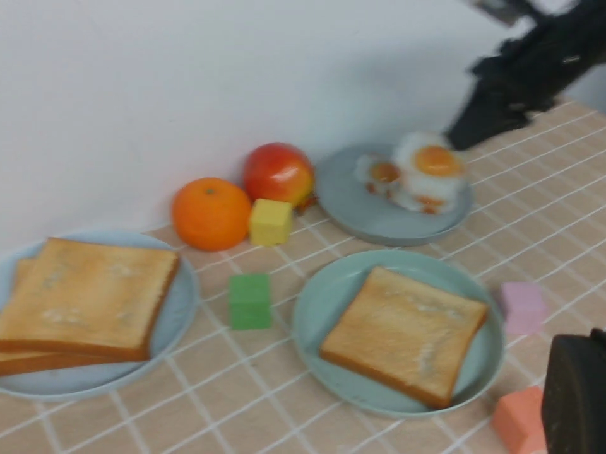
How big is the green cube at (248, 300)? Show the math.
Actual size ≈ 4.9 cm
Edges: (248, 274), (250, 328)
Size in the image = √((250 - 248)² + (328 - 274)²) = 54 px
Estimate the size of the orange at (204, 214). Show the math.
Actual size ≈ 7.5 cm
Edges: (172, 214), (250, 214)
Size in the image = 250 - 172 = 78 px
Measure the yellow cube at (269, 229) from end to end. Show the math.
Actual size ≈ 4.8 cm
Edges: (268, 246), (273, 200)
Size in the image = √((273 - 268)² + (246 - 200)²) = 46 px
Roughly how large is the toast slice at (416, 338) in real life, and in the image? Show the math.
Actual size ≈ 11.3 cm
Edges: (346, 309), (464, 358)
Size in the image = √((464 - 346)² + (358 - 309)²) = 128 px
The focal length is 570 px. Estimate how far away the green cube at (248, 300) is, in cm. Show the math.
Distance = focal length × actual size / size in the image = 570 × 4.9 / 54 = 51.7 cm
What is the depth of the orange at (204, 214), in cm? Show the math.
Distance = focal length × actual size / size in the image = 570 × 7.5 / 78 = 54.8 cm
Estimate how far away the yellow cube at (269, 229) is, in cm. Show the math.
Distance = focal length × actual size / size in the image = 570 × 4.8 / 46 = 59.5 cm
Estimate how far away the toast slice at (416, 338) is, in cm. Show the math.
Distance = focal length × actual size / size in the image = 570 × 11.3 / 128 = 50.3 cm
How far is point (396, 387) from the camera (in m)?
0.47
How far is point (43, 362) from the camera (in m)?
0.45
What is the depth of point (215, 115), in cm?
56.5
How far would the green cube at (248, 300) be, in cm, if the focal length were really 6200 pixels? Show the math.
Distance = focal length × actual size / size in the image = 6200 × 4.9 / 54 = 562.6 cm
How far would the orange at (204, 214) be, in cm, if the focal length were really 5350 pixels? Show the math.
Distance = focal length × actual size / size in the image = 5350 × 7.5 / 78 = 514.4 cm
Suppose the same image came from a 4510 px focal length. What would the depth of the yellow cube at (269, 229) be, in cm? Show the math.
Distance = focal length × actual size / size in the image = 4510 × 4.8 / 46 = 470.6 cm
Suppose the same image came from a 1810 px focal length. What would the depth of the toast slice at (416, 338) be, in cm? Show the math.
Distance = focal length × actual size / size in the image = 1810 × 11.3 / 128 = 159.8 cm
